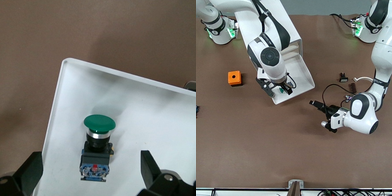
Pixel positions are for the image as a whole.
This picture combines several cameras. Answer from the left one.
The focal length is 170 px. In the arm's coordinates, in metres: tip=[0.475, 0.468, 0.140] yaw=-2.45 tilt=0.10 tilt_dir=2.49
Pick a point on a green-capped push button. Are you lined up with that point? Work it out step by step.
Green-capped push button: at (98, 146)
Going straight down, the gripper lands at: (92, 134)
Offset right in the picture ~ 0.007 m
Offset up in the picture ~ -0.019 m
Picture right, in the arm's axes = (cos(yaw), sin(yaw)) = (cos(-2.45), sin(-2.45)) = (-0.770, -0.638)
Picture up, in the arm's axes = (-sin(yaw), cos(yaw)) = (0.638, -0.770)
Move = offset right * picture right + offset up * picture up = 0.007 * (-0.770, -0.638) + (-0.019) * (0.638, -0.770) = (-0.018, 0.010) m
New position = tip + move = (0.475, 0.468) + (-0.018, 0.010) = (0.457, 0.478) m
Distance to move = sqrt((-0.018)**2 + 0.010**2) = 0.021 m
Lined up (within 0.02 m)? 0.021 >= 0.02, so no
